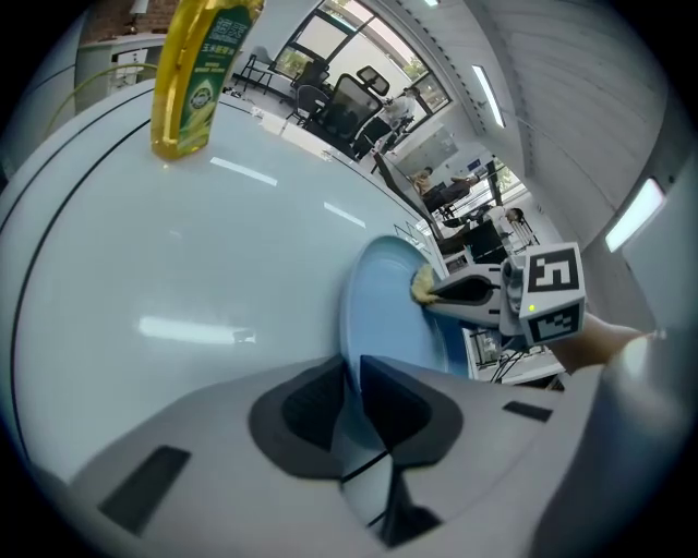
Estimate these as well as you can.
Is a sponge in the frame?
yep
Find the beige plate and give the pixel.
not in this picture
